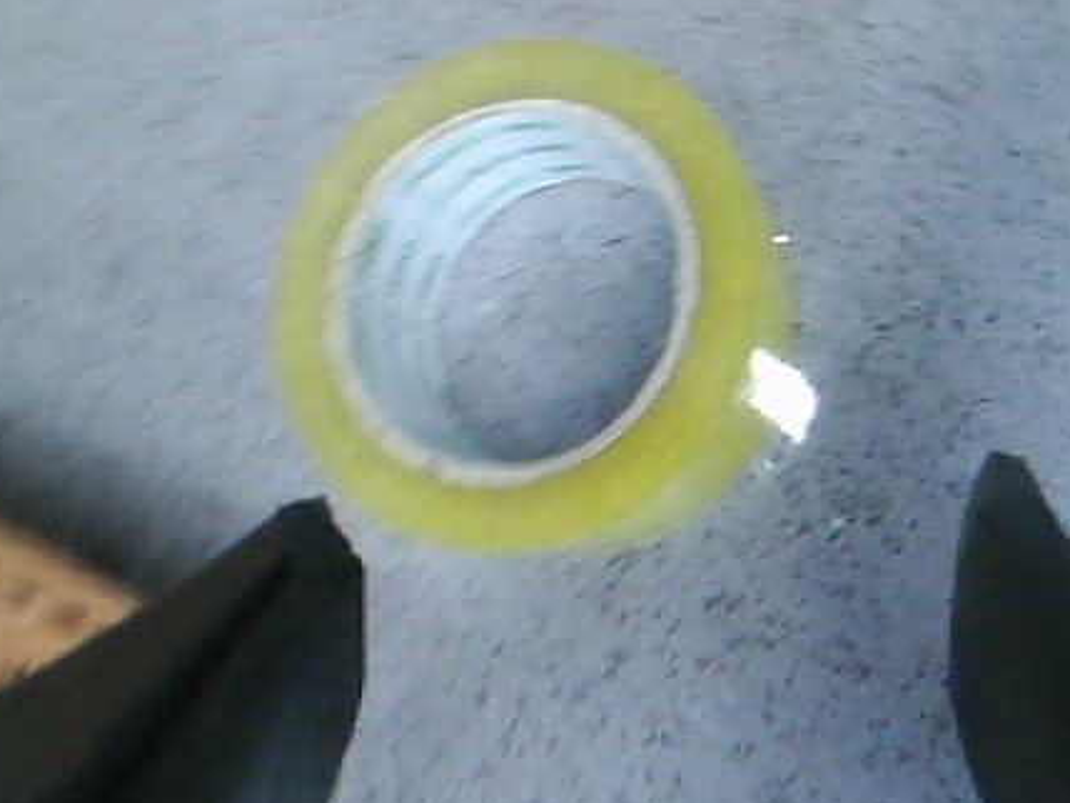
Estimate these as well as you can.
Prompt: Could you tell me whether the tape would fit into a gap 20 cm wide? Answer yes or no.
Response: Yes

